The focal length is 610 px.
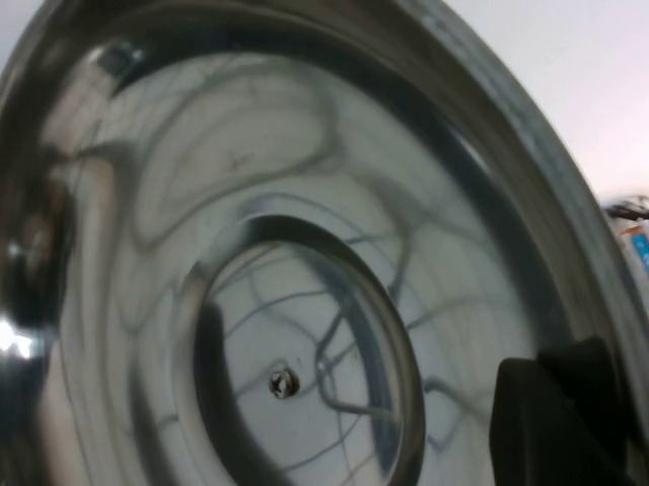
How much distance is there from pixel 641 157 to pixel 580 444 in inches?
35.52

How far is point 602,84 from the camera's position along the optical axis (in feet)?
2.120

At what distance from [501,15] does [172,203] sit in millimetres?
430

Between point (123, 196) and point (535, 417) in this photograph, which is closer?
point (535, 417)

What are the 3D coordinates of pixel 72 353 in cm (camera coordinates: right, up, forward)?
(-6.7, -2.8, 16.7)

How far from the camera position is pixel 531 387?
3.85 inches

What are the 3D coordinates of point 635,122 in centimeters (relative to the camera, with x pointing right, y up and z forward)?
(38.2, 15.8, 75.1)

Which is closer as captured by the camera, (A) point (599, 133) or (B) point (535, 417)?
(B) point (535, 417)

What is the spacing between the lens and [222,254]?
6.45 inches

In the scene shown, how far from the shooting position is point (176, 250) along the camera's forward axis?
0.533ft

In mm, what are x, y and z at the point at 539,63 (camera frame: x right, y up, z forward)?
(207, 178, 583)

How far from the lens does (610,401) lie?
99 millimetres

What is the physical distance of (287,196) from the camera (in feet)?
0.507

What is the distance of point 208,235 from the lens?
6.36 inches

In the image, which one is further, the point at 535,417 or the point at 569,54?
the point at 569,54

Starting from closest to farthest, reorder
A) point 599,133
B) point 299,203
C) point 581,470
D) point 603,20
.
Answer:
point 581,470, point 299,203, point 603,20, point 599,133

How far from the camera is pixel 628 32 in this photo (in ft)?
1.849

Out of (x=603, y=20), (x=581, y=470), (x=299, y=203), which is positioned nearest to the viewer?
(x=581, y=470)

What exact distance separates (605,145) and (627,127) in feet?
0.146

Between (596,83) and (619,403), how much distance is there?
62.7 cm

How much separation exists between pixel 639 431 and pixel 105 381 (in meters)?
0.131

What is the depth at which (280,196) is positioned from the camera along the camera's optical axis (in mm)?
155
